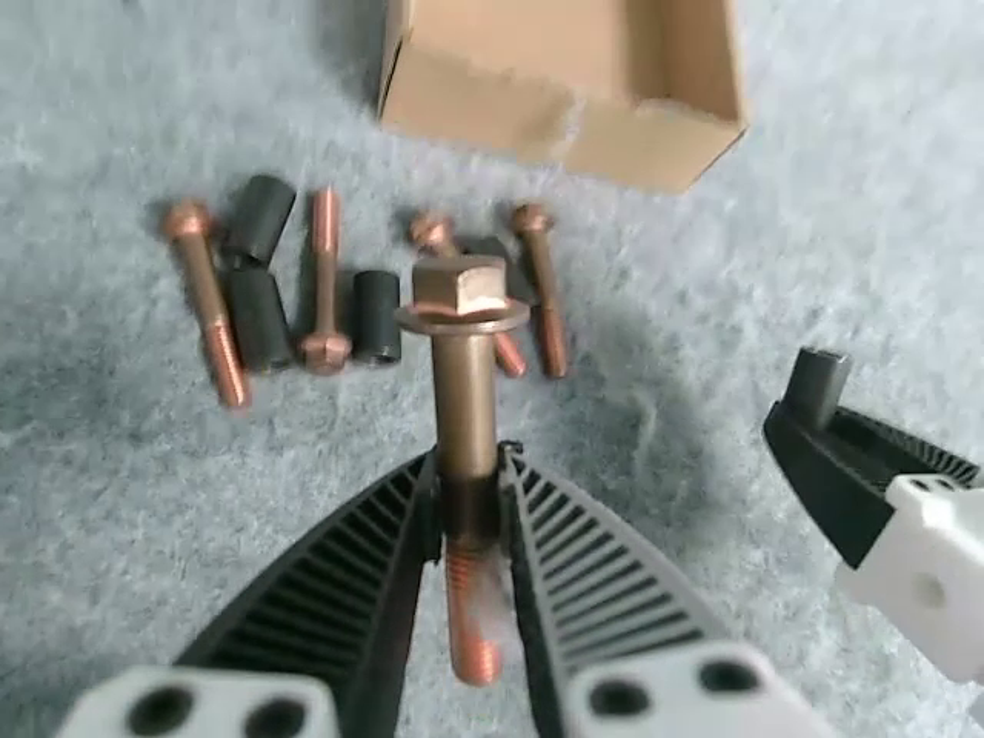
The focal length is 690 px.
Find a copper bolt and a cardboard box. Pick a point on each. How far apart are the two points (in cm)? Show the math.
Copper bolt: pixel (186, 223), depth: about 23.6 cm
Cardboard box: pixel (531, 88), depth: about 25.9 cm
Difference across the image: about 13.0 cm
Depth difference = 25.9 - 23.6 = 2.3 cm
Distance = sqrt(difference across the image^2 + depth difference^2) = sqrt(13.0^2 + 2.3^2) = 13.2 cm
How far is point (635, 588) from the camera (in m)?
0.091
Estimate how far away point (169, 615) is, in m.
0.207
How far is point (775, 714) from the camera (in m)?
0.070
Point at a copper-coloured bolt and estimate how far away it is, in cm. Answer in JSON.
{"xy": [432, 229], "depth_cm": 26.5}
